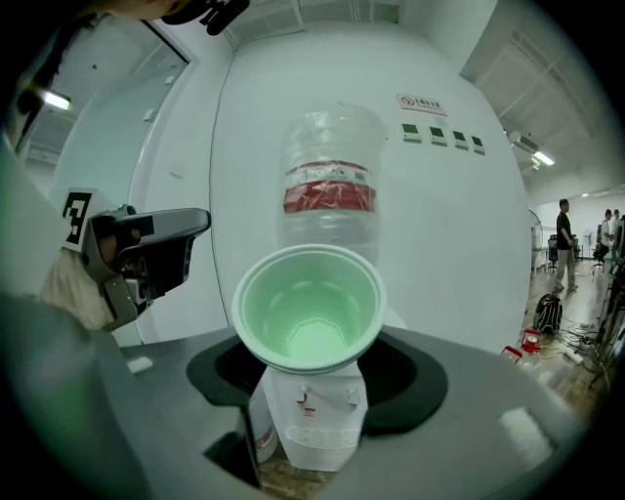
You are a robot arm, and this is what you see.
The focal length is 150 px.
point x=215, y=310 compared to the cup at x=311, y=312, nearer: the cup at x=311, y=312
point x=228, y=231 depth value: 0.608m
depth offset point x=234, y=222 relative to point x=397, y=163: 0.107m
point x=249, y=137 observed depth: 0.595m
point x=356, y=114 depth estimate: 0.279m
